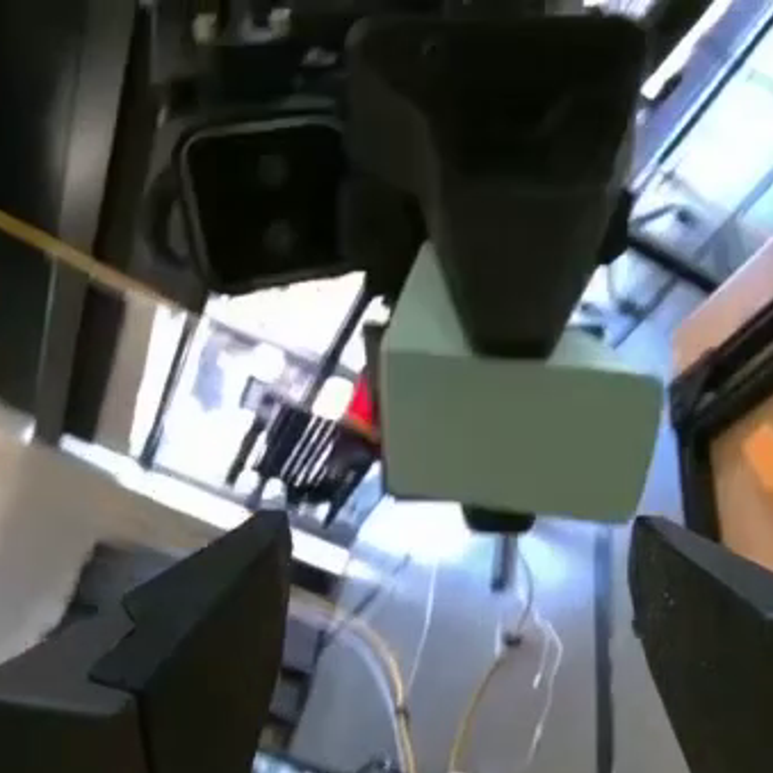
alignment offset from the tool axis to the block near (516, 422) - Right by 8 mm, up by 16 mm.
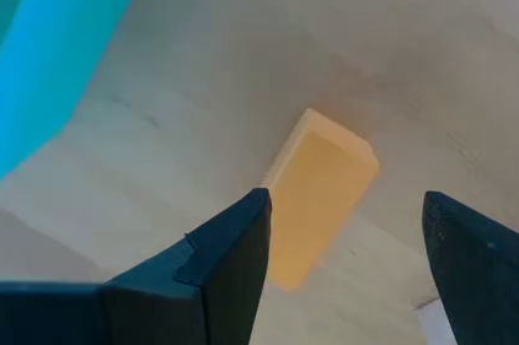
alignment offset from the tool axis to the green tray near (26, 62) - Left by 86 mm, up by 39 mm.
